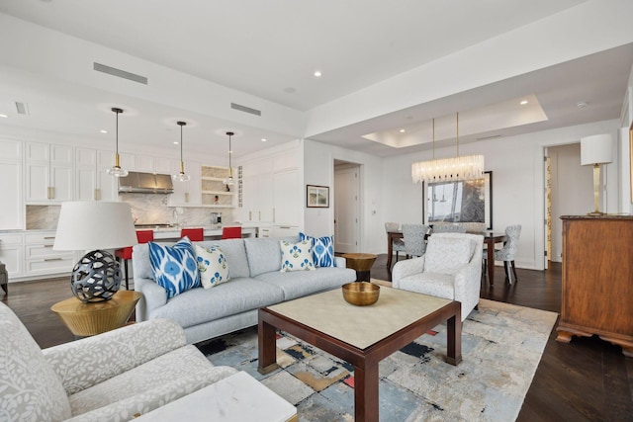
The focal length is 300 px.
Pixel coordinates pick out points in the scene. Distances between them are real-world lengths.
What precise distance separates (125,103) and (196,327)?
314 centimetres

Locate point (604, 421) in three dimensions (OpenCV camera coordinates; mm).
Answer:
(1571, 1148, 1616)

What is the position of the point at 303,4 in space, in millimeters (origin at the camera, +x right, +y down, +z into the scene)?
(-123, -1898, 2723)

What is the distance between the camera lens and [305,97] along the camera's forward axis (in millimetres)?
4879

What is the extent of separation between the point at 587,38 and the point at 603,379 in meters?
2.88

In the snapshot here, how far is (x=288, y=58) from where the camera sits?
3648mm

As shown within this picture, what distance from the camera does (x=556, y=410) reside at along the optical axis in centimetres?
169

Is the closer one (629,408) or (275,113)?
(629,408)

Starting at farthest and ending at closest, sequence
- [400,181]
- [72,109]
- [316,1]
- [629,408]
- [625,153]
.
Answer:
[400,181]
[72,109]
[625,153]
[316,1]
[629,408]

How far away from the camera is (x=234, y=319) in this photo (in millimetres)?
2539

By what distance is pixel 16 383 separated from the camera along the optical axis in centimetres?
72

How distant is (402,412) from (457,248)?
218cm

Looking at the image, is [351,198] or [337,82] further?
[351,198]

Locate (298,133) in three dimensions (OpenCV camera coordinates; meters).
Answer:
(-0.34, -1.45, 5.57)

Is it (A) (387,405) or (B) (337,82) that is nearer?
(A) (387,405)

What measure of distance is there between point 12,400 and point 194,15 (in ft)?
10.5

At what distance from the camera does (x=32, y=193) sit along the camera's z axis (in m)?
5.20

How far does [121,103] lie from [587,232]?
526cm

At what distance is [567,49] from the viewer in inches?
111

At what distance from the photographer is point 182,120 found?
4562 mm

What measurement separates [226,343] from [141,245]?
3.78 feet

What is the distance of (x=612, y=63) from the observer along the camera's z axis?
9.68 ft

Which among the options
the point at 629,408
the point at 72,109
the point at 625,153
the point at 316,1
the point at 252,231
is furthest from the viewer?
the point at 252,231
